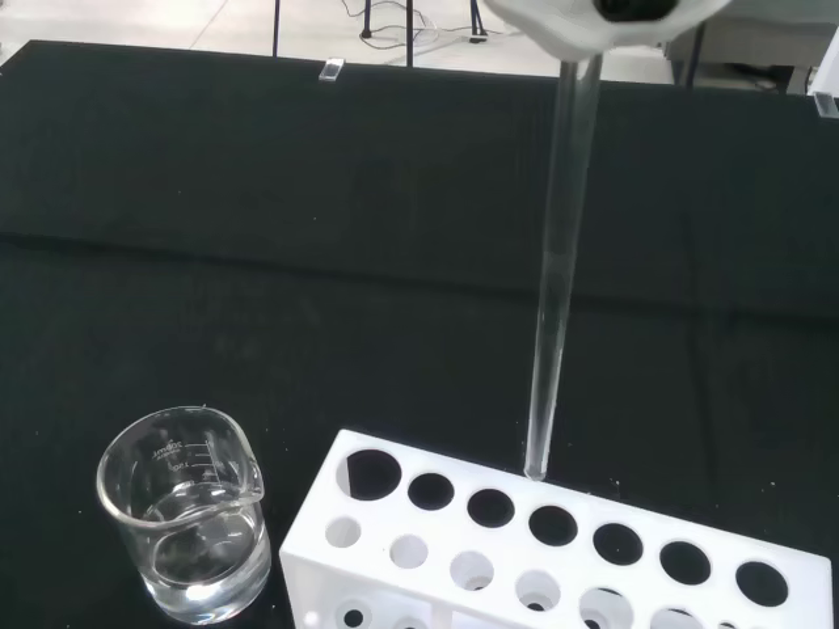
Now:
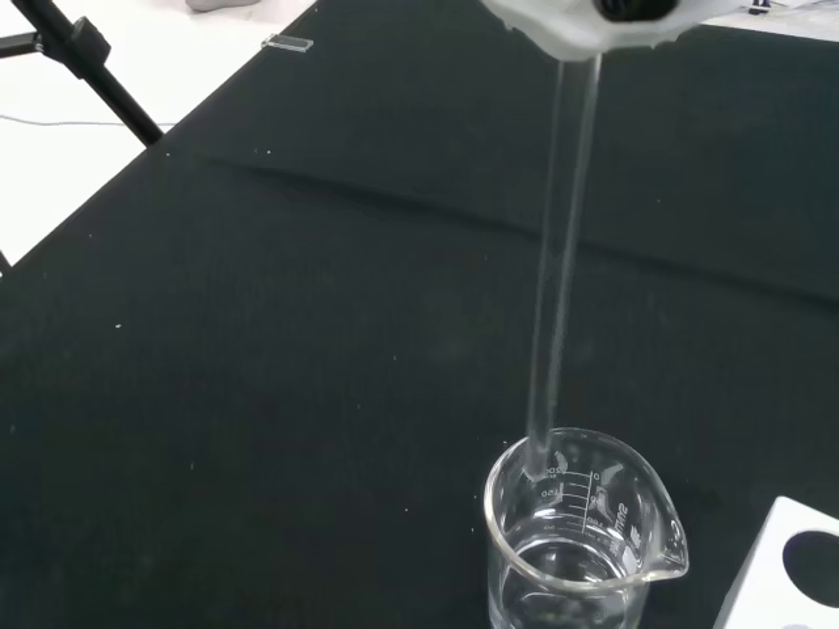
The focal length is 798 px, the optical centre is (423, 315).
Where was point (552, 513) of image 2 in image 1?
[192, 484]
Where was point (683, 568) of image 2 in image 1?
[260, 493]
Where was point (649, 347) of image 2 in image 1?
[299, 340]
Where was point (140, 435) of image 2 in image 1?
out of view
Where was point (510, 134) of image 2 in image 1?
[184, 175]
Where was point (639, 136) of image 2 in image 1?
[297, 166]
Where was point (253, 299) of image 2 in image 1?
out of view
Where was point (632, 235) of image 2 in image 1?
[288, 250]
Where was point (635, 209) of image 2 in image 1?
[291, 227]
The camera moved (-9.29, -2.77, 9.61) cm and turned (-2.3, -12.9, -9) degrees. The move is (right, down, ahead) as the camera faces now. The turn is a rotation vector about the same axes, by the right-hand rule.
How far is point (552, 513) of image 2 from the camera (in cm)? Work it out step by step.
Same point in image 1: (192, 484)
Lens distortion: small
Without the rotation = (192, 484) rotated by (2.3, 12.9, 9) degrees = (358, 422)
Parallax in x = 358 - 552 = -194 px
Pixels from centre = 358 - 423 = -65 px
Depth = (focal length * move right - pixels from centre * move ahead) / parallax = (798 * (-9.29) - (-65) * 9.61) / (-194) = (-7413.42 - (-624.65)) / (-194) = -6788.77 / (-194) = 35.0 cm
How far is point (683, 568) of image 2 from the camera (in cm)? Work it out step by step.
Same point in image 1: (260, 493)
Lens distortion: small
Without the rotation = (260, 493) rotated by (2.3, 12.9, 9) degrees = (419, 443)
Parallax in x = 419 - 683 = -264 px
Pixels from centre = 419 - 423 = -4 px
Depth = (focal length * move right - pixels from centre * move ahead) / parallax = (798 * (-9.29) - (-4) * 9.61) / (-264) = (-7413.42 - (-38.44)) / (-264) = -7374.98 / (-264) = 27.9 cm
